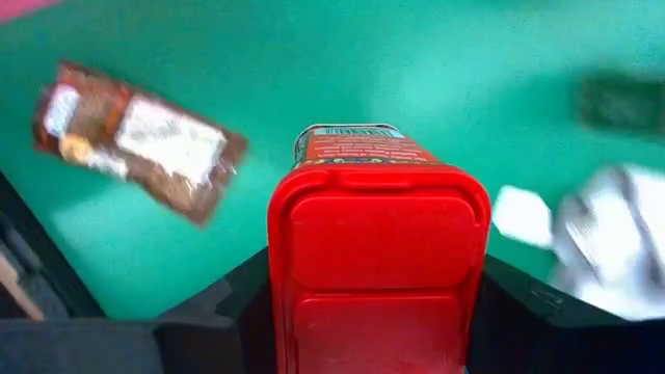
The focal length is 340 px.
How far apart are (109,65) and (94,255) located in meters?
0.149

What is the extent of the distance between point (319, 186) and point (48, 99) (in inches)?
9.02

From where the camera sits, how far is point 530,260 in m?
0.318

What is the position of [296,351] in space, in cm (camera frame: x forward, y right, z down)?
(7.8, -0.9, 3.8)

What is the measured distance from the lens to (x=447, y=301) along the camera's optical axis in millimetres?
75

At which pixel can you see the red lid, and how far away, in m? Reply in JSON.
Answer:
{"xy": [379, 291], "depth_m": 0.075}

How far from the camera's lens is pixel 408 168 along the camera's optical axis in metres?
0.069

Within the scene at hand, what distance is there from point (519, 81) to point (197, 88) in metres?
0.244

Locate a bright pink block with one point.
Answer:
[17, 6]

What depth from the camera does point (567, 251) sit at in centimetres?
29.8

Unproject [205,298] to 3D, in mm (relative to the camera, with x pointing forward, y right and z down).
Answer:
(65, -25, 21)

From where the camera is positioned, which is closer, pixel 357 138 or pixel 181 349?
pixel 181 349

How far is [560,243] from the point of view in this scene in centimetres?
29.5

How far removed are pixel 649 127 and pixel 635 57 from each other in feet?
0.285

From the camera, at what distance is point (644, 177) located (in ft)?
0.956

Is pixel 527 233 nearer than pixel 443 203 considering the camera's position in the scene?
No

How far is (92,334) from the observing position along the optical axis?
0.116ft

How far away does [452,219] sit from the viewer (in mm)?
70

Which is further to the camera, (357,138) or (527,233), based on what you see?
(527,233)
